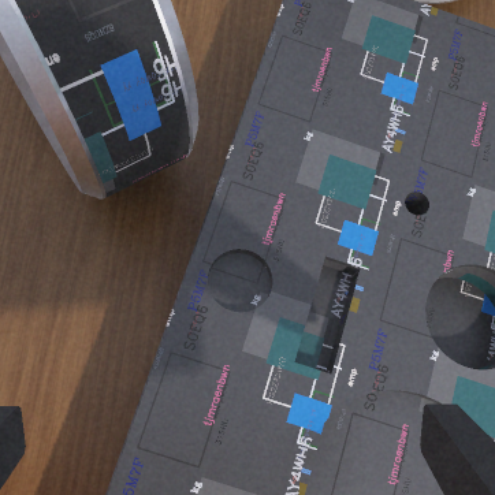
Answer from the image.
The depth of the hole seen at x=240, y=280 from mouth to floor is 4 mm.
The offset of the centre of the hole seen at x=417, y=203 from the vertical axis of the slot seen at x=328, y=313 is 43 mm.
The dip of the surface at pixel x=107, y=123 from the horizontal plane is 66 deg.
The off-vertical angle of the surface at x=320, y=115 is 90 deg.
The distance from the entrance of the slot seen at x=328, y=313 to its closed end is 7 mm.
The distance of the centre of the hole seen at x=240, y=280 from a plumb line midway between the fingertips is 39 mm.
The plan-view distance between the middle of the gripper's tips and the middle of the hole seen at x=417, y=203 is 84 mm.
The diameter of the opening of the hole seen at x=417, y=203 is 7 mm.
